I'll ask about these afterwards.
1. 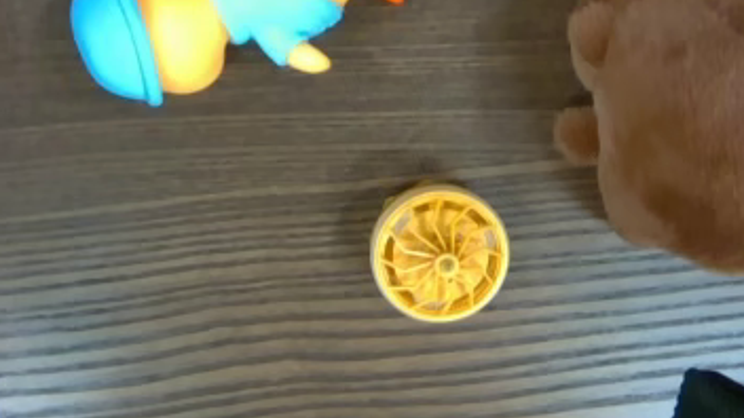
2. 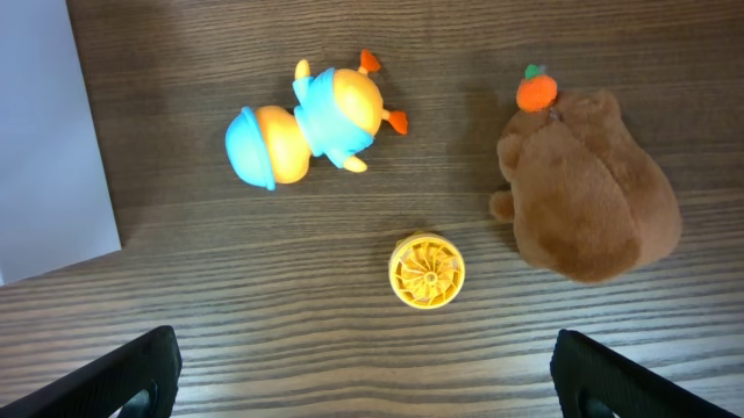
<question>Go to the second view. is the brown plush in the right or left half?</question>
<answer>Right</answer>
